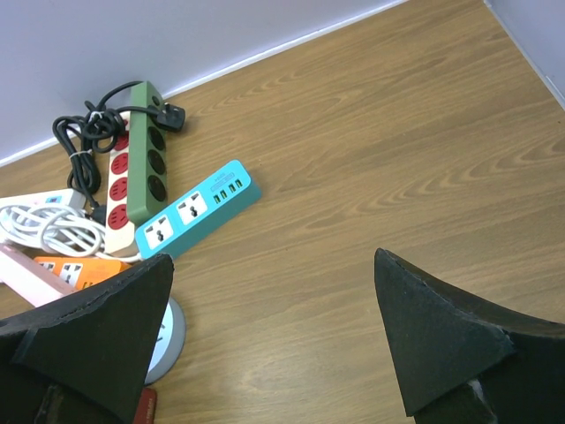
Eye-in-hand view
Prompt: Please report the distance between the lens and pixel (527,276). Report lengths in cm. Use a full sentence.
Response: In this image, the depth of pixel (527,276) is roughly 29.4 cm.

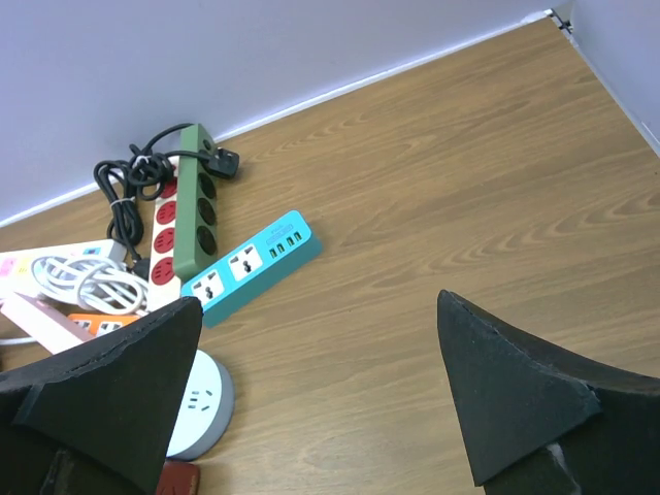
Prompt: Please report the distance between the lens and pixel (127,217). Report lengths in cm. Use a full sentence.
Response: In this image, the depth of pixel (127,217) is roughly 56.3 cm.

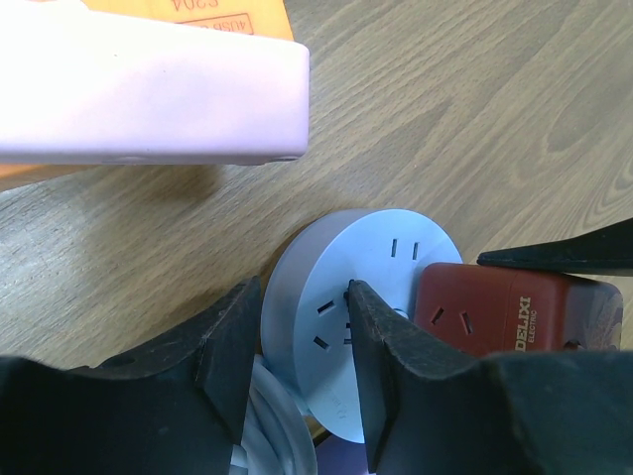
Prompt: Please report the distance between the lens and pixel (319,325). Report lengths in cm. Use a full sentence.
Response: In this image, the depth of pixel (319,325) is roughly 14.5 cm.

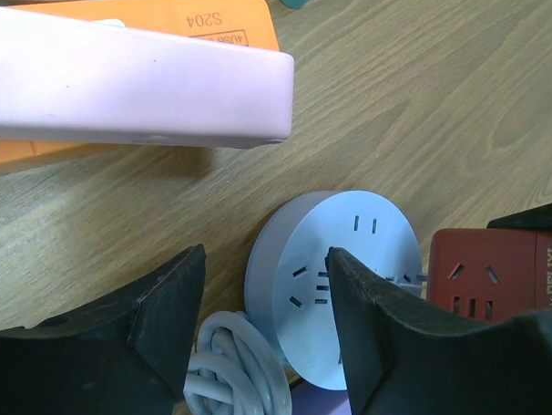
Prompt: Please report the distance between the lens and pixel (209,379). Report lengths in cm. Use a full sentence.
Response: In this image, the depth of pixel (209,379) is roughly 15.1 cm.

